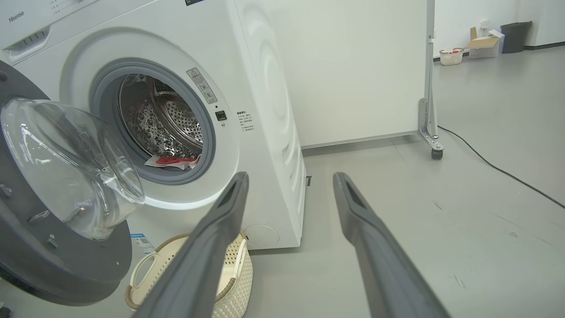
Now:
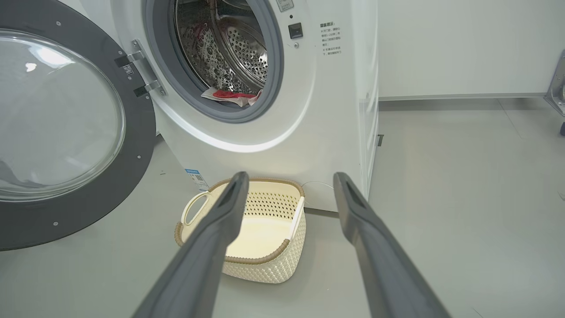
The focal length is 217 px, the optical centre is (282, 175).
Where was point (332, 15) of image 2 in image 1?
[244, 106]
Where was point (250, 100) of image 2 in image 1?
[191, 164]
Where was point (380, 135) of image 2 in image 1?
[308, 176]
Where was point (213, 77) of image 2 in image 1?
[154, 145]
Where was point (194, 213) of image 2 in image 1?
[142, 277]
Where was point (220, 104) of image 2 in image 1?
[163, 170]
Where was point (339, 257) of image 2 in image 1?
[283, 288]
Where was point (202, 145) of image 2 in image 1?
[147, 208]
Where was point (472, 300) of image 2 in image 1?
hidden
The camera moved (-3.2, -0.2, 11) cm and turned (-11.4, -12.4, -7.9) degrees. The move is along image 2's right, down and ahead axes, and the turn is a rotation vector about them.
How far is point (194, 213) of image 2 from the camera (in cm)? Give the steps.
Match in image 1: (142, 277)
Lens distortion: small
Corrected for the turn = (142, 277) rotated by (11.4, 12.4, 7.9) degrees = (199, 207)
Disparity in y = 207 - 213 = -6 px, too small to triangulate
Depth ≈ 68.3 cm
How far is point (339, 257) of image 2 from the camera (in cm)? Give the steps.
Match in image 1: (283, 288)
Lens distortion: small
Corrected for the turn = (283, 288) rotated by (11.4, 12.4, 7.9) degrees = (317, 241)
Disparity in x = 317 - 339 = -22 px
Pixels from centre = 317 - 282 = 35 px
Depth = (focal length × move right - pixels from centre × move ahead) / disparity = (217 × (-3.2) - 35 × 11) / (-22) = (-694.4 - 385) / (-22) = -1079.4 / (-22) = 49.1 cm
